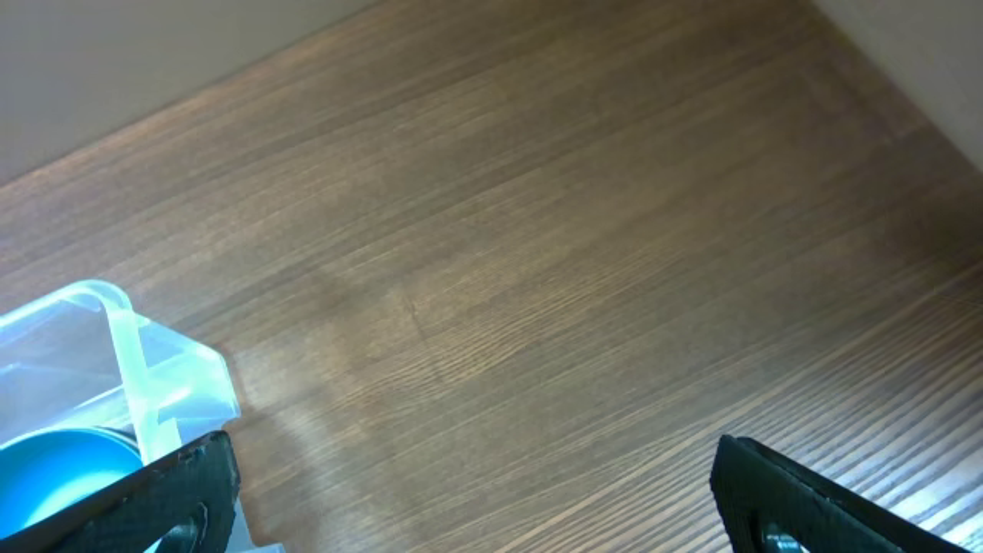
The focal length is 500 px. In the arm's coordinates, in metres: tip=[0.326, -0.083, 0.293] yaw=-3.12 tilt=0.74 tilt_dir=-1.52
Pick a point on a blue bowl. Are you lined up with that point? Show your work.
Blue bowl: at (59, 463)
Spot straight below the gripper: (501, 439)
Gap right in the image ~ -0.312 m
Gap up in the image ~ -0.017 m
Image right, in the arm's axes = (cos(yaw), sin(yaw)) = (cos(-3.12), sin(-3.12)) = (-1.000, -0.022)
Image up, in the arm's axes = (-sin(yaw), cos(yaw)) = (0.022, -1.000)
Move = gap right * image right + gap up * image up = -0.312 * (-1.000, -0.022) + (-0.017) * (0.022, -1.000) = (0.312, 0.024) m
Goal = tip + move = (0.326, -0.083) + (0.312, 0.024) = (0.638, -0.059) m
Length of the move = sqrt(0.312**2 + 0.024**2) = 0.313 m
Lined up (within 0.02 m)? 0.313 >= 0.02, so no
